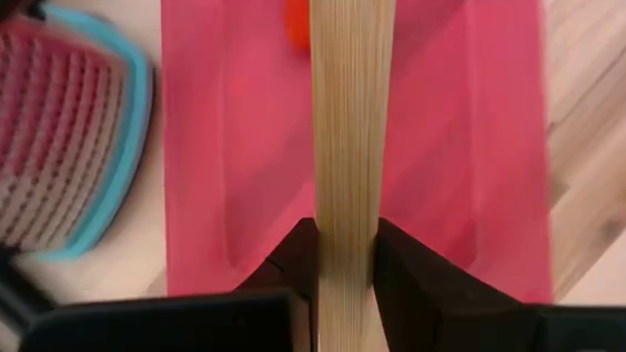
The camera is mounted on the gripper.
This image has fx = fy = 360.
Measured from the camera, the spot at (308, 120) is 23.9 cm away.
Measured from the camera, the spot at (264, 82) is 24.2 cm away.
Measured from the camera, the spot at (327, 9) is 7.4 cm away.
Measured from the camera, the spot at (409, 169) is 23.4 cm away.
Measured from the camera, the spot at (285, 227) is 23.9 cm away.
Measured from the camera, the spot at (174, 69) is 21.1 cm away.
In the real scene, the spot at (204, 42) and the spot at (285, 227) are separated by 13.0 cm, point to point.
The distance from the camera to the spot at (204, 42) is 23.1 cm.
